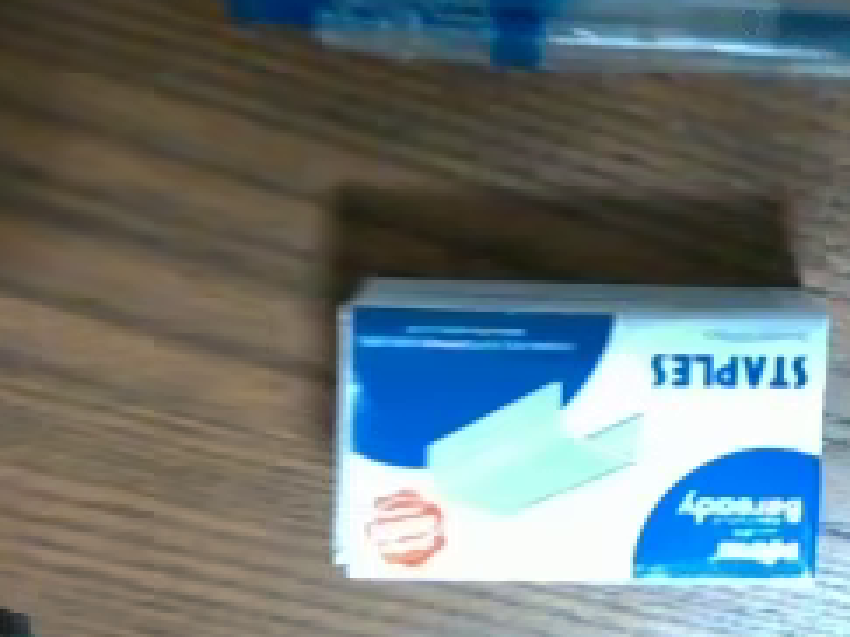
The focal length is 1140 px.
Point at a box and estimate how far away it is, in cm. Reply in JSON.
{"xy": [575, 418], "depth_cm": 12.1}
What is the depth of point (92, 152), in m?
0.130
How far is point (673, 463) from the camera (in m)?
0.123
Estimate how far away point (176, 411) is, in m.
0.136
